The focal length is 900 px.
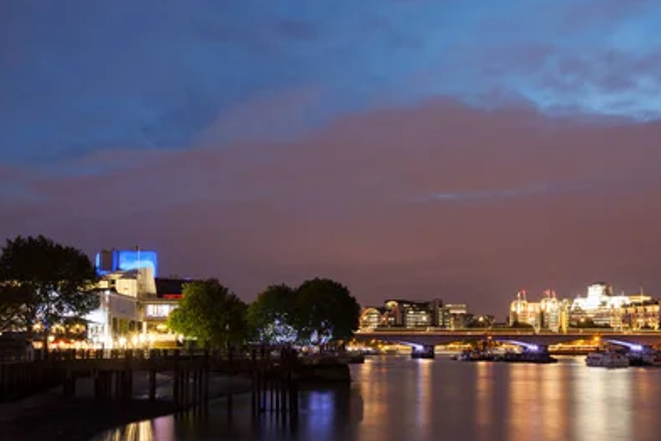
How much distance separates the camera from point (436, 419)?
73.4m

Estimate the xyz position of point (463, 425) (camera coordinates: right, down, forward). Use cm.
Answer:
(1030, 1587, 6952)

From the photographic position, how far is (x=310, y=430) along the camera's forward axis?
6229 centimetres

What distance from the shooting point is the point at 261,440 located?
182ft

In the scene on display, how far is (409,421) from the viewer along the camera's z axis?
232ft

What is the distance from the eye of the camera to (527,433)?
64.0m

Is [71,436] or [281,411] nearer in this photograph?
[71,436]

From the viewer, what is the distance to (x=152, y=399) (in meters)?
74.0

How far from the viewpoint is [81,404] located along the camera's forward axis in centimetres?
6952

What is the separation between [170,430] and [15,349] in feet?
72.8

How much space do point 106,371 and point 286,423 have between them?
16737 mm

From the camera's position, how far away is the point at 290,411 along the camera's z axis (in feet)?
242

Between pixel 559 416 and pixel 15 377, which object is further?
pixel 559 416

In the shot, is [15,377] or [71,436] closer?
[71,436]

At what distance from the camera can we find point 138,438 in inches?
2072

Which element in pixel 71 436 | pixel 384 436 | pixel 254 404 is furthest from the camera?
pixel 254 404

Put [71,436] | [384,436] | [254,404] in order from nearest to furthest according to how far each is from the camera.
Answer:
[71,436] → [384,436] → [254,404]

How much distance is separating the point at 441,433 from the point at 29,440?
2900cm

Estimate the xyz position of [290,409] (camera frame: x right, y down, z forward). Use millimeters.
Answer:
(-3364, 15767, 74200)

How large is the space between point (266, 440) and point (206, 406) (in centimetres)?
2295

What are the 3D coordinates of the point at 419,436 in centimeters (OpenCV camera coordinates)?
(599, 1455, 6016)

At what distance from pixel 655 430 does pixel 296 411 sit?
27.7m

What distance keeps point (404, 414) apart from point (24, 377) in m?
31.6
